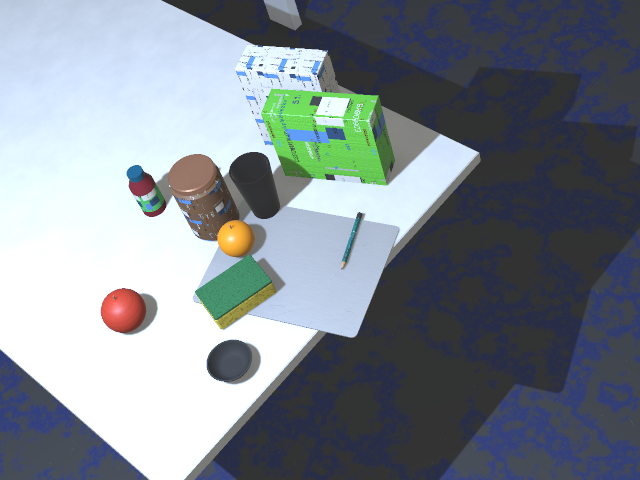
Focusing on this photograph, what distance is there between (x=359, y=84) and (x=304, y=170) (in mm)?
1117

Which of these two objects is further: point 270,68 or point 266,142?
point 266,142

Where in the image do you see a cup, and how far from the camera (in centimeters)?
[259, 190], 172.0 centimeters

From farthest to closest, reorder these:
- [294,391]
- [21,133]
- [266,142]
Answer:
[294,391] > [21,133] > [266,142]

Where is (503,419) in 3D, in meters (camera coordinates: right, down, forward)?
(0.396, 0.387, 2.181)

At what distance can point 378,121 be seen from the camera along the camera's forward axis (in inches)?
66.57

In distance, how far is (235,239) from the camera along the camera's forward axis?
5.617ft

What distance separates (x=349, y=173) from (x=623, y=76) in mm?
1208

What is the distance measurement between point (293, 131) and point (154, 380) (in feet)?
1.570

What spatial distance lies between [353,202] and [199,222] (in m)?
0.271

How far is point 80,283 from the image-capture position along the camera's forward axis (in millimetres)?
1805

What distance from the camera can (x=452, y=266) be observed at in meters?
2.442

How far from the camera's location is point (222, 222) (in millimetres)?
1755

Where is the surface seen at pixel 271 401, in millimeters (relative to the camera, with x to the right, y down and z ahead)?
(-112, 373, 2334)

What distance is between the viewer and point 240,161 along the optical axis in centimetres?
174.6

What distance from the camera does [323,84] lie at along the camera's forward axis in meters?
1.724

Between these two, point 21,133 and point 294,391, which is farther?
point 294,391

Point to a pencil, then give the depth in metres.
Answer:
(351, 239), 1.714 metres

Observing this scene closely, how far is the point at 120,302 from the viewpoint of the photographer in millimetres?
1671
